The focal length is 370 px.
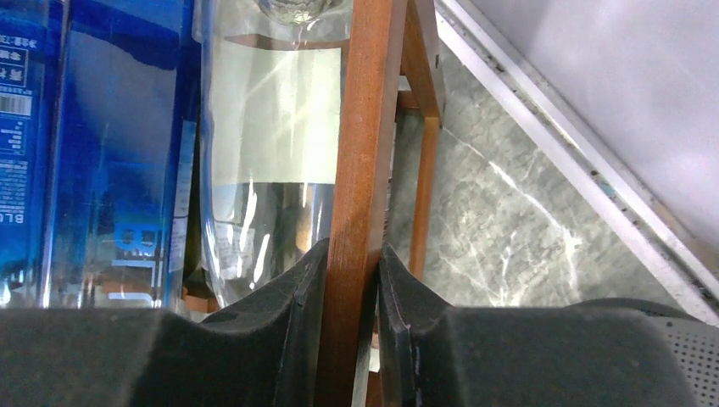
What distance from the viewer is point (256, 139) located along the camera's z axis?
222 mm

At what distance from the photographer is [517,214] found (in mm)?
327

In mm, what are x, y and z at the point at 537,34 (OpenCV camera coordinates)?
(145, -142, 309)

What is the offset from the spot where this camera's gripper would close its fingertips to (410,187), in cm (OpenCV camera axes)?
(4.7, -3.2, 19.6)

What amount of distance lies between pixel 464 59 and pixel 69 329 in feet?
1.183

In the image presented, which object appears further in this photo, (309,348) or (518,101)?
(518,101)

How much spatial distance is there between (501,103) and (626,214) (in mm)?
142

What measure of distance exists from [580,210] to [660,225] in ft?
0.214

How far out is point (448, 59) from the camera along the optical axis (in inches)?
13.49

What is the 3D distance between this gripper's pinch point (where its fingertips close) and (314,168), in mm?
84

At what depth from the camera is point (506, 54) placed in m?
0.348

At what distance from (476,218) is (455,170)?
0.155 feet

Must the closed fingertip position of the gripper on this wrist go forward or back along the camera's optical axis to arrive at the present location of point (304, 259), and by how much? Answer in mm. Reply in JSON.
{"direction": "back", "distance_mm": 31}

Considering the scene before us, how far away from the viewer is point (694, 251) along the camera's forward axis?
297 mm

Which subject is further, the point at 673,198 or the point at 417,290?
the point at 673,198

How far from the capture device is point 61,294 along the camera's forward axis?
0.786ft

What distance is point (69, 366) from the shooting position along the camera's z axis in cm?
3.1

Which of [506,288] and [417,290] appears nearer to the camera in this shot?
[417,290]

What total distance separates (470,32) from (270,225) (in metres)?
0.270

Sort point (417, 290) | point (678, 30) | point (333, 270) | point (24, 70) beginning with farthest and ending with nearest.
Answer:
point (24, 70)
point (678, 30)
point (333, 270)
point (417, 290)

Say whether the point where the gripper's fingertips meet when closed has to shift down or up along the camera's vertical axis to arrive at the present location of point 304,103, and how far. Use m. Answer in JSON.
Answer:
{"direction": "up", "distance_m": 0.076}

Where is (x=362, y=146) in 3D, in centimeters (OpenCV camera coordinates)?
(-0.1, -1.7, 11.3)

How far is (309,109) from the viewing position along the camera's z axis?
0.215 metres

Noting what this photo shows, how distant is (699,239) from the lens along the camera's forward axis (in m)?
0.299

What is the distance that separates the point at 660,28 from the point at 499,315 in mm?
248

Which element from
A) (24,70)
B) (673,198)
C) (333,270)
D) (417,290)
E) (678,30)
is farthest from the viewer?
(673,198)

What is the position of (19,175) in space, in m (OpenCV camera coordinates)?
(-0.211, -0.016, 0.222)
